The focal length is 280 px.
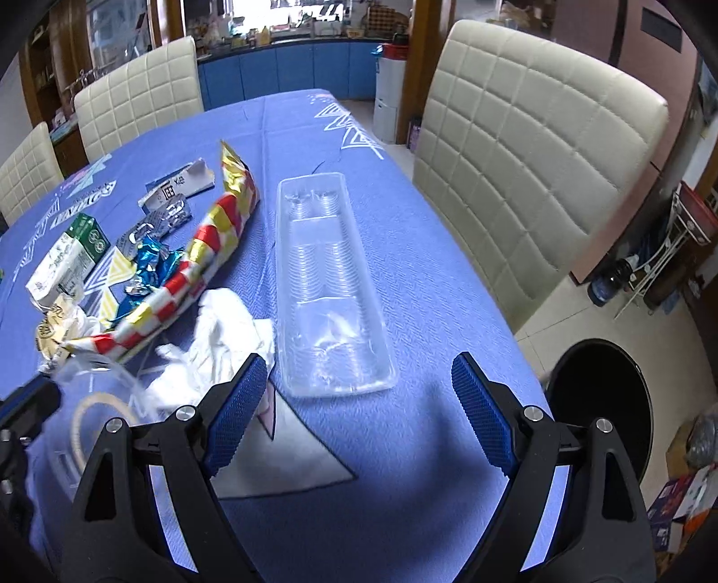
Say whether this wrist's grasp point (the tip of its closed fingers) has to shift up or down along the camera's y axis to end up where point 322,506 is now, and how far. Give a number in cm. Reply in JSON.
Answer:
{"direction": "down", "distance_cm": 6.8}

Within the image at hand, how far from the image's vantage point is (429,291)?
0.178m

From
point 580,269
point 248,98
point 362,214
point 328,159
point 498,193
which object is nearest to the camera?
point 362,214

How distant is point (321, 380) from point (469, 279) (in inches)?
4.82

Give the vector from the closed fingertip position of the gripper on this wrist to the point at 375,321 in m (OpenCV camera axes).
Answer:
(0.009, -0.017, 0.032)

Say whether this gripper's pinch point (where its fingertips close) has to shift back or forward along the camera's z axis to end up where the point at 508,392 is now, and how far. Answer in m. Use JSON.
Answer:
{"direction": "back", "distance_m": 0.048}

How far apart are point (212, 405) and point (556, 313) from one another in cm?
139.5

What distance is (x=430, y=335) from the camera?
15.9cm

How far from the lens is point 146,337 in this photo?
118 millimetres

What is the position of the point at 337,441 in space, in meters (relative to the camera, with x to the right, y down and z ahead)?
(-0.010, 0.076, 0.122)

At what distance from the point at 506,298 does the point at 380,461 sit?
0.332 metres

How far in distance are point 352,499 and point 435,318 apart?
115 mm

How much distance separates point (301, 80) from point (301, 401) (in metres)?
3.075

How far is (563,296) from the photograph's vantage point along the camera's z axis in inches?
43.99

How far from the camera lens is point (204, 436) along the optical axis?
0.062 m

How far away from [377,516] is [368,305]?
0.121 m

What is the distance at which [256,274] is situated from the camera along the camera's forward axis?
179mm

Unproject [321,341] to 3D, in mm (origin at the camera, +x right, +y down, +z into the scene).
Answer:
(-21, 30, 153)

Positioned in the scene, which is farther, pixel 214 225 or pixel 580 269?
pixel 580 269

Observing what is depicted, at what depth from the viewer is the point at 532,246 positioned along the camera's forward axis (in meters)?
0.296

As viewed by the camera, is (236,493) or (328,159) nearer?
(236,493)

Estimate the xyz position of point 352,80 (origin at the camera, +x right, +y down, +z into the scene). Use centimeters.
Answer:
(-5.4, -222.0, 235.1)

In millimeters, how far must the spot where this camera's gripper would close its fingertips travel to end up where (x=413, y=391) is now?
35

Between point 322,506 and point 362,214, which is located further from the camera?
point 362,214

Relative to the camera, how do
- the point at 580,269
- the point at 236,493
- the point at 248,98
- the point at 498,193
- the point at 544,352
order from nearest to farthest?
the point at 236,493 → the point at 498,193 → the point at 544,352 → the point at 580,269 → the point at 248,98

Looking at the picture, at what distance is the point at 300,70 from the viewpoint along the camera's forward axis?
2.115 metres

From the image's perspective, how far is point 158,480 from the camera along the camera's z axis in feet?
0.313
